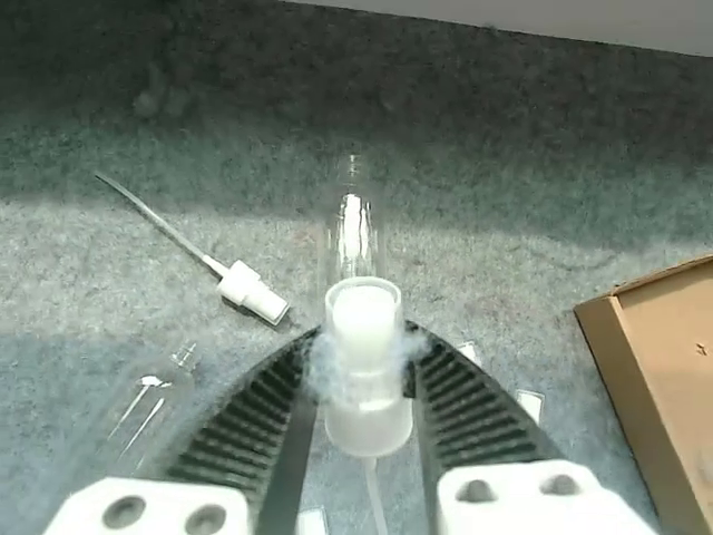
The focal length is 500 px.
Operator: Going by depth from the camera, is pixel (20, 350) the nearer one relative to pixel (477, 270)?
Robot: Yes.
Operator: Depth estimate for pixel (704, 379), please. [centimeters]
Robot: 35.8 centimetres.
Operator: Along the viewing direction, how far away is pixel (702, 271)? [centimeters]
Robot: About 37.7 centimetres.
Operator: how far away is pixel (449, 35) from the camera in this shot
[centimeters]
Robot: Around 38.5 centimetres.
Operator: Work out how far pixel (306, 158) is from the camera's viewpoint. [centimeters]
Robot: Roughly 34.3 centimetres from the viewpoint.
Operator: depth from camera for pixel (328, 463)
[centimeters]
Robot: It's 30.0 centimetres away.
